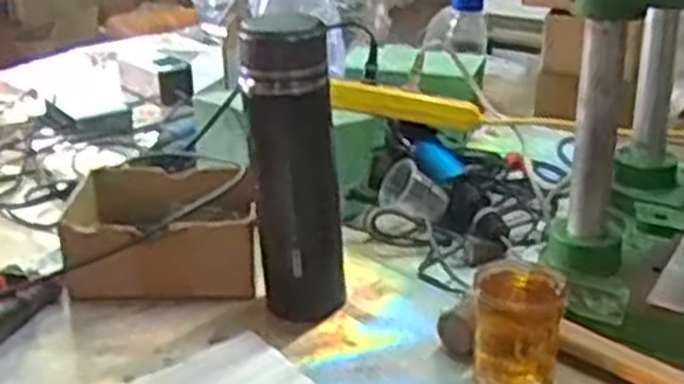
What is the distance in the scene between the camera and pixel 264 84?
655 mm

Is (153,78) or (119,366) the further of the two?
(153,78)

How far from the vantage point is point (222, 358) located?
67.9 cm

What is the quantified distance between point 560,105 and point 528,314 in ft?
1.934

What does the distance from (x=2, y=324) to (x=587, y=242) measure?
0.456 m

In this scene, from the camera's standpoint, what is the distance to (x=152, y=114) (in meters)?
1.244

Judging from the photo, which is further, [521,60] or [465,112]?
[521,60]

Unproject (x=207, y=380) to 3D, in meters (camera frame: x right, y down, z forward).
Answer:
(-0.094, 0.132, 0.657)

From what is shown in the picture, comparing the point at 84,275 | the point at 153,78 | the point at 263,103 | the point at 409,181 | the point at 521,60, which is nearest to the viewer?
the point at 263,103

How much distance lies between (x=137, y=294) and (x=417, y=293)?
22.7cm

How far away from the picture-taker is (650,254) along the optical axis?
763mm

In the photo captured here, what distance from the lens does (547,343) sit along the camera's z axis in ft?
2.012

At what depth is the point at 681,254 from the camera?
73.6 centimetres

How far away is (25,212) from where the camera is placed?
914mm

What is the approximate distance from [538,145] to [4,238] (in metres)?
0.595

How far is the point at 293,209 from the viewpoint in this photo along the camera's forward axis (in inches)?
27.63

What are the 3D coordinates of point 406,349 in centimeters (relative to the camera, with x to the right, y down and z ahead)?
(4.8, 11.6, 69.1)

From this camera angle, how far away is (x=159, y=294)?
0.758 m

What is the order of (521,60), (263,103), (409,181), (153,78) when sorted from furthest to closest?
(521,60)
(153,78)
(409,181)
(263,103)

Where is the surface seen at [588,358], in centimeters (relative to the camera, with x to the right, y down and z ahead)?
(17.2, 11.7, 65.8)

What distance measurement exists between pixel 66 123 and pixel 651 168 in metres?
0.669

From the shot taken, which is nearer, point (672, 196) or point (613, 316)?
point (613, 316)

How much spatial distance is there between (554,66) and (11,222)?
2.085 ft
